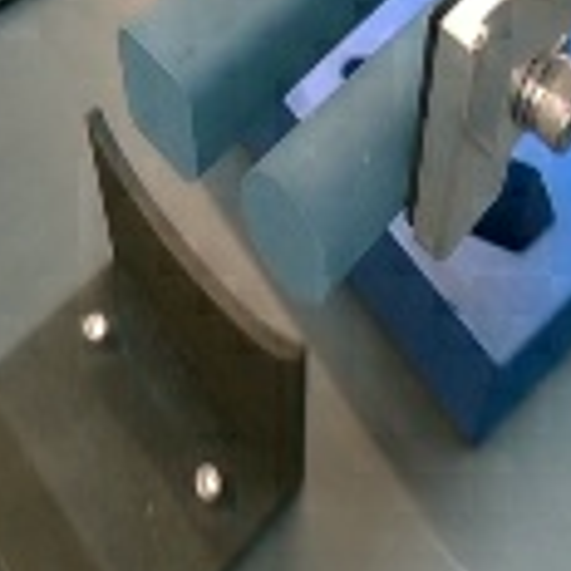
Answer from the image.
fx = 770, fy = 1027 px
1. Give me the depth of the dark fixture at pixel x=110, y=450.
0.313 metres
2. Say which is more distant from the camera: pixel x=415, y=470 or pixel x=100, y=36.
pixel x=100, y=36
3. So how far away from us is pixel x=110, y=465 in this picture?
0.310 metres
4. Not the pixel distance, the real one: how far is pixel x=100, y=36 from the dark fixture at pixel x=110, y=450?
0.204 metres
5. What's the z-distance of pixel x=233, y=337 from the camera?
0.283 metres
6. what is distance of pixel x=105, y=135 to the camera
0.306 metres
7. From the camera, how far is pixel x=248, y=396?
0.298 metres
